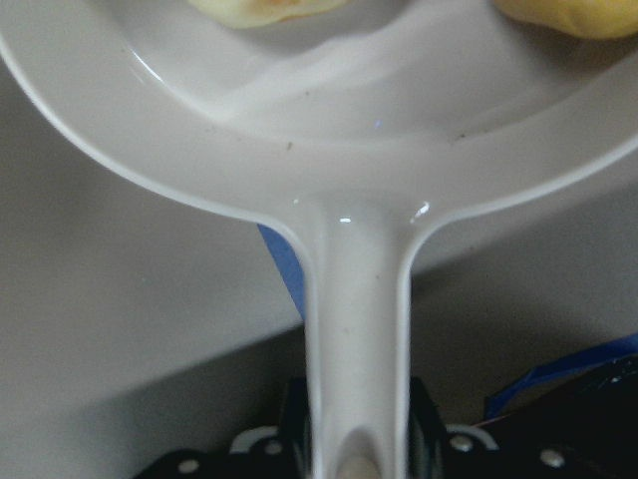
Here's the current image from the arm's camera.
What's the camera depth reading for the spot at 363,139? (Unit: cm) Number only. Answer: 19
What's the camera depth reading for the spot at 328,366? (Unit: cm) Number only. Answer: 13
What's the camera depth reading for the spot at 271,389? (Unit: cm) Number only. Answer: 22
